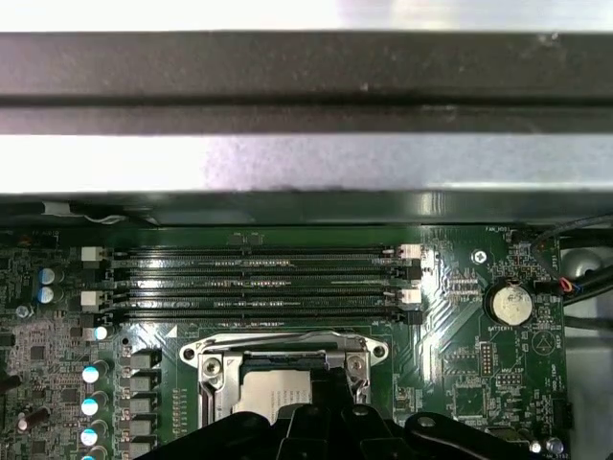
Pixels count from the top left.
Which one is more in the foreground, the computer case at (307,163) or the spot at pixel (210,230)?
The computer case at (307,163)
How far is the spot at pixel (85,289) from where the picture was taken?
6.8 in
Length of the straight line joining the spot at pixel (353,336) and the computer case at (307,163)?
6.1 in
Can you tell how far the spot at pixel (12,236) is from the camera?
7.3 in
Determine whether the spot at pixel (25,414) is located at a distance greater than 4 in from the camera.
Yes
Work out how far the spot at pixel (353,336) is from the camera's viewpoint.
7.3 in
depth from camera for the spot at pixel (462,321)
7.5 in
